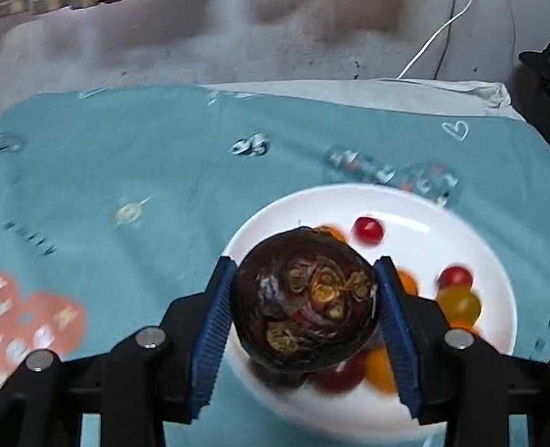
What's the depth of the point at (448, 149) in this frame?
Options: 48.9 cm | 90.8 cm | 168.3 cm
48.9 cm
Which of the point at (443, 175) and the point at (336, 255) is at the greater distance from the camera?
Options: the point at (336, 255) | the point at (443, 175)
the point at (443, 175)
What depth does the camera see the point at (178, 184) at?
Options: 67.2 cm | 41.8 cm
41.8 cm
How far off is the point at (411, 384) from the point at (178, 184)?
Options: 37.8 cm | 73.7 cm
37.8 cm
